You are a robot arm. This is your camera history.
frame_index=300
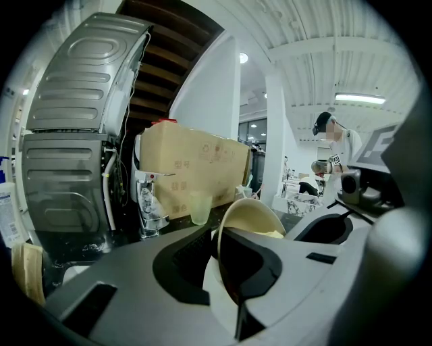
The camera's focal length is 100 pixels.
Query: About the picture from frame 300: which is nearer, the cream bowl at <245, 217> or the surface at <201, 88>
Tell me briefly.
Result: Looks like the cream bowl at <245, 217>.
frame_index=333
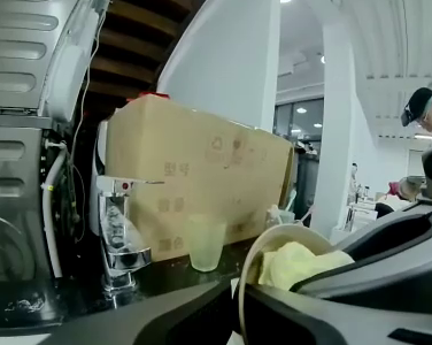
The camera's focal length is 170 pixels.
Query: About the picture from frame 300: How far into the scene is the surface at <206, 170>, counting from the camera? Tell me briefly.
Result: Roughly 1.3 feet.
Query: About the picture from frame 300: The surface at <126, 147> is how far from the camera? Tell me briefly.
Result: Somewhere near 4.0 feet.
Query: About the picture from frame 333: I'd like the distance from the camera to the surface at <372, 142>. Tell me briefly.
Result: 12.1 feet or so.
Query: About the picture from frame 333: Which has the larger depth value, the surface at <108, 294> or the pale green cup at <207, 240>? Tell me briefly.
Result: The pale green cup at <207, 240>, I'd say.
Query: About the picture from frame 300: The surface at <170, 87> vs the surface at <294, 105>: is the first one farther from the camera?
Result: No.
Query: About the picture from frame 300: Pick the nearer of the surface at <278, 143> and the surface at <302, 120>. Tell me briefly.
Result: Should be the surface at <278, 143>.
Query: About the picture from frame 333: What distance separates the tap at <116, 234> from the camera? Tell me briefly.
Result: Roughly 0.6 feet.
